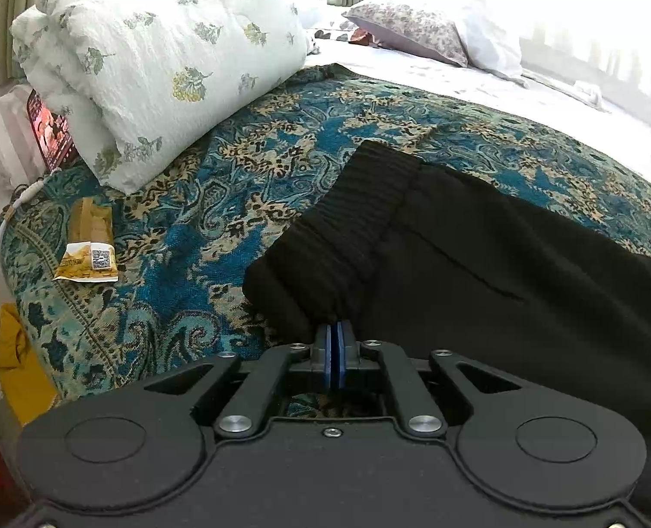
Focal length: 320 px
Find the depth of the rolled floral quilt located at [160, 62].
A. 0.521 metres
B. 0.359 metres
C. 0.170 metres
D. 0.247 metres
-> D
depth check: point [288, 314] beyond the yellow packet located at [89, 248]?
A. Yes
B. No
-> B
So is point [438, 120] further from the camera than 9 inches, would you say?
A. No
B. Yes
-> B
